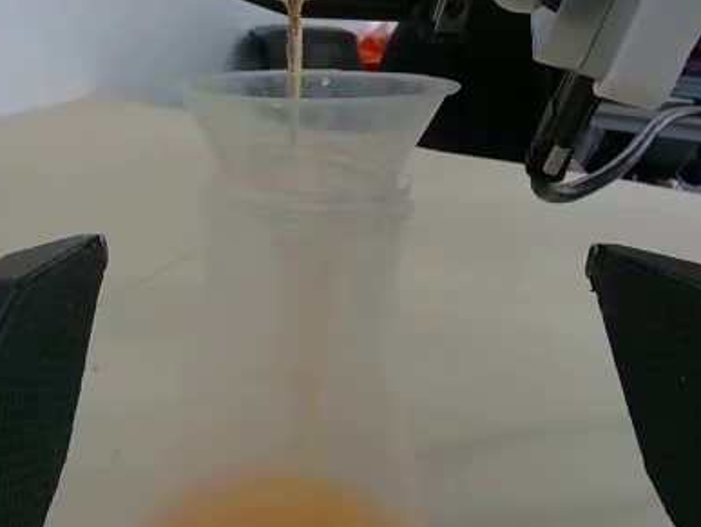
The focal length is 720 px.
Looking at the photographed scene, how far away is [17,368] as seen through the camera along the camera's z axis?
6.8cm

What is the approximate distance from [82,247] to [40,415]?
2.5 centimetres

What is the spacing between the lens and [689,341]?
0.081 metres

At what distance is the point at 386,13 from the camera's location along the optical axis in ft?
0.719

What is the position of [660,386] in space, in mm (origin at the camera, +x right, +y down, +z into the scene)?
(36, 14, 86)

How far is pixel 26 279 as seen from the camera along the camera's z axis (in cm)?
7.3

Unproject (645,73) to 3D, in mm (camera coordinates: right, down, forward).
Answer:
(65, -42, 160)

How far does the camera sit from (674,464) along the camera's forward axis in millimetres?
83

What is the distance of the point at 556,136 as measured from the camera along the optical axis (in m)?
0.193

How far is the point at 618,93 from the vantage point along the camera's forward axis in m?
0.163

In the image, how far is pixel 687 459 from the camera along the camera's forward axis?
8.0 cm

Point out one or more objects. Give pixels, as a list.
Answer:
- funnel (319,109)
- bottle (301,381)

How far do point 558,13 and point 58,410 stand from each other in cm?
13.6
